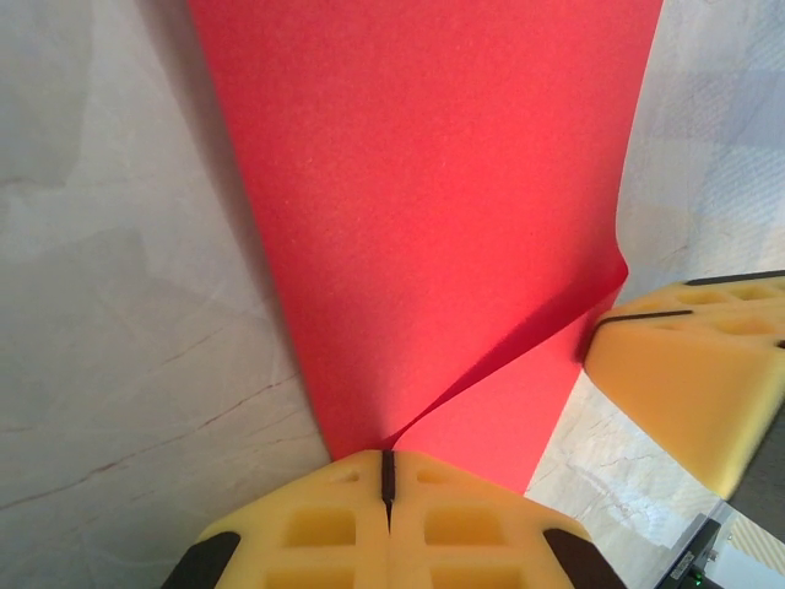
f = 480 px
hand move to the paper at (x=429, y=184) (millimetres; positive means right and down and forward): [+6, -54, +11]
